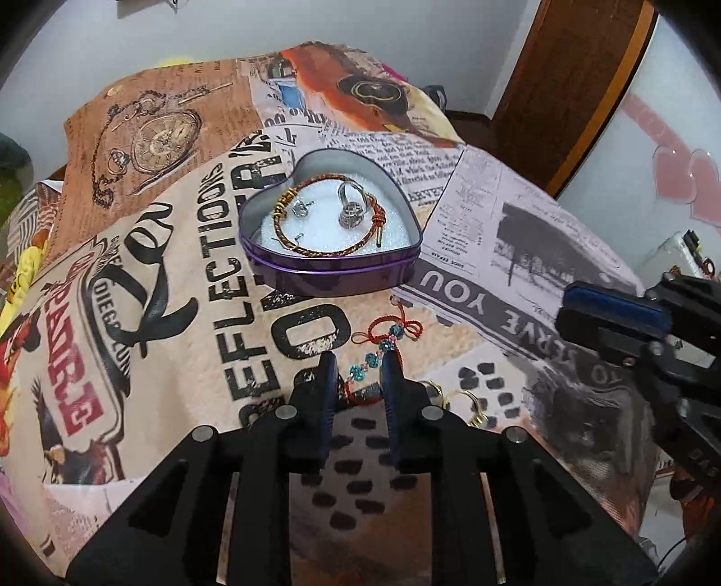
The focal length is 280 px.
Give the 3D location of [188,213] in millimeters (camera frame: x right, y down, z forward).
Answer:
(-124, -55, 166)

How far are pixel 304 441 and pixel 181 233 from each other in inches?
6.24

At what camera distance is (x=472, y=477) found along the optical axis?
0.05 metres

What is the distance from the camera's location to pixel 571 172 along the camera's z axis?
83.3cm

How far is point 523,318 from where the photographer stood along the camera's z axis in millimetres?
158

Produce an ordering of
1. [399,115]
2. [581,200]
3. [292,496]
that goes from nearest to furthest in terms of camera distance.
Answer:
[292,496]
[399,115]
[581,200]

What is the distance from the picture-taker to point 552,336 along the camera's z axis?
0.15 metres

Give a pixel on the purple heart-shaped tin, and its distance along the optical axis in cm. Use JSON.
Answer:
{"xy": [331, 275], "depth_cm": 14.2}

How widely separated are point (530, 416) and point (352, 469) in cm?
10.2

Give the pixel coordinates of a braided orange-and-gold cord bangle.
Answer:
(315, 252)

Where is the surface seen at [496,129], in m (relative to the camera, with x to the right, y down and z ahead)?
(1.041, -1.233, 1.682)

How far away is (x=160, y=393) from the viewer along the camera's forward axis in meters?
0.11

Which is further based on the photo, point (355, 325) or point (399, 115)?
point (399, 115)

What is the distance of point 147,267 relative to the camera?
167 mm

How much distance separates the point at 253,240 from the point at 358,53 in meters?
0.68

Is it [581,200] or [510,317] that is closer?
[510,317]

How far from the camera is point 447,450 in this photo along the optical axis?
61 millimetres

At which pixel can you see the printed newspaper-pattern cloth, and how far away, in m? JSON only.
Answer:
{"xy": [180, 280], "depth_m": 0.141}

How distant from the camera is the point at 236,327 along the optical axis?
5.10 inches

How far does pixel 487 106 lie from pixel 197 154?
7.262 feet

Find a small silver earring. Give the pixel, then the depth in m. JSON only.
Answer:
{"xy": [299, 208], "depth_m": 0.156}
